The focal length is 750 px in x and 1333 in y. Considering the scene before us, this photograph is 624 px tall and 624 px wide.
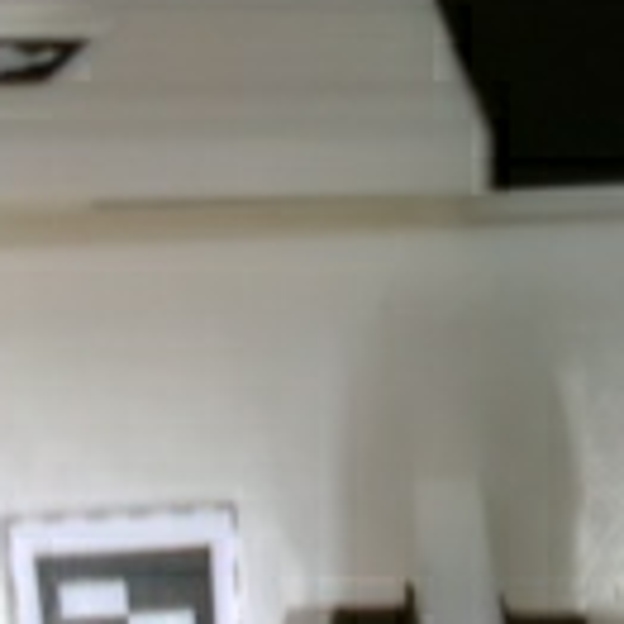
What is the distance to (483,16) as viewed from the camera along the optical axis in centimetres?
12.9

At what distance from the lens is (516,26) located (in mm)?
128

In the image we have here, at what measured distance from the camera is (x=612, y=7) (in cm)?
12.7

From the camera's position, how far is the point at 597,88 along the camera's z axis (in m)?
0.130

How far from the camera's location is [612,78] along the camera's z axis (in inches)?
5.09

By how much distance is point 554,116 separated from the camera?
13.1 centimetres
